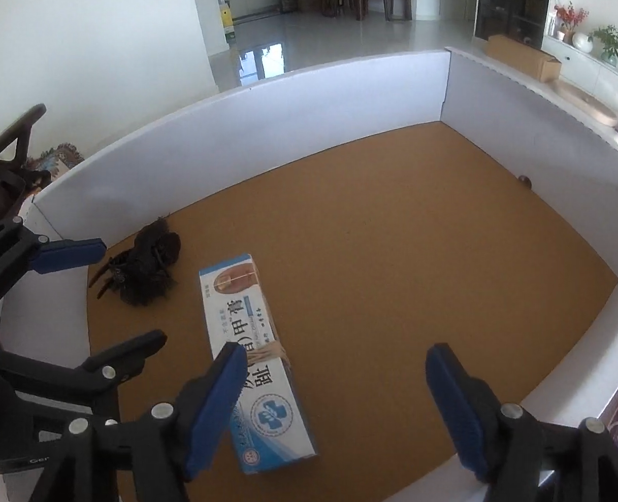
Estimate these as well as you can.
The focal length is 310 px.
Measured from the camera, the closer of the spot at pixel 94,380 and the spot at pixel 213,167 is the spot at pixel 94,380.
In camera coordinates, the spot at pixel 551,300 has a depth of 0.18 m.
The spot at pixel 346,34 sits 2.64 m from the camera.
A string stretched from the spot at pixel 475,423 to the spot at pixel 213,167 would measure 0.27 m.
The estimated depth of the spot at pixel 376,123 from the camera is 0.31 m.
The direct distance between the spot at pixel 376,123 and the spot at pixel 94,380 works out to 0.32 m.
